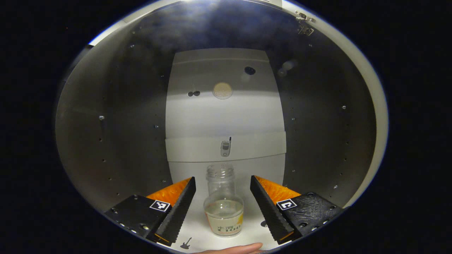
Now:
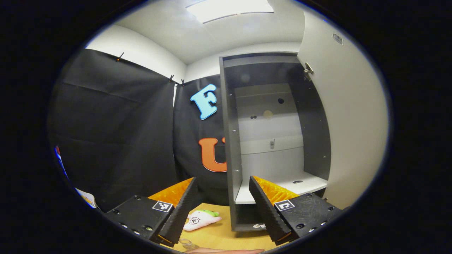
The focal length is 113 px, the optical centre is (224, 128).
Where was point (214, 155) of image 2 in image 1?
hidden
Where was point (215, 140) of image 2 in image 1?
hidden
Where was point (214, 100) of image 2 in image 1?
hidden
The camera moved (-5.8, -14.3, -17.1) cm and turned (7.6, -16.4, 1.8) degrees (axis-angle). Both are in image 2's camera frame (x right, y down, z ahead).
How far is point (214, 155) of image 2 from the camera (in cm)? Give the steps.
In image 1: hidden, so can't triangulate
Depth ≈ 77.4 cm
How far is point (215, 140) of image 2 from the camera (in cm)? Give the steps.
In image 1: hidden, so can't triangulate
Depth ≈ 80.0 cm
